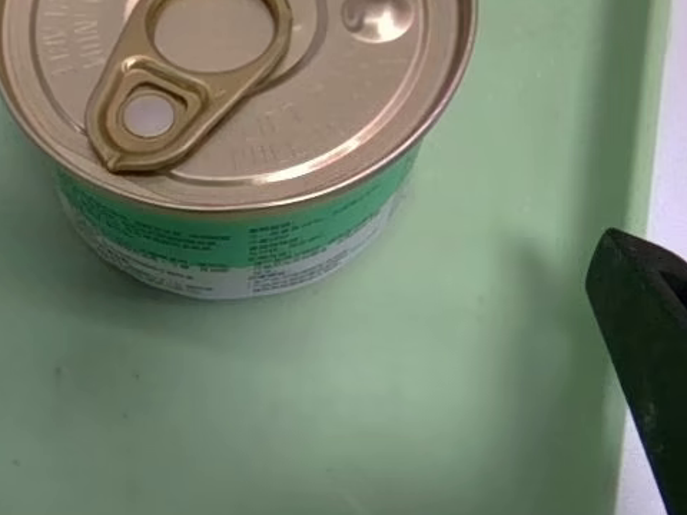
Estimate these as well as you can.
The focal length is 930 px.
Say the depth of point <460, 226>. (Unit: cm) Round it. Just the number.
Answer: 16
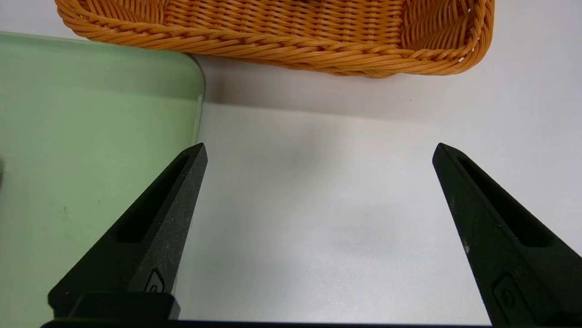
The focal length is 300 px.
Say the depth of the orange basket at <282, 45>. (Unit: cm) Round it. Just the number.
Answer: 20
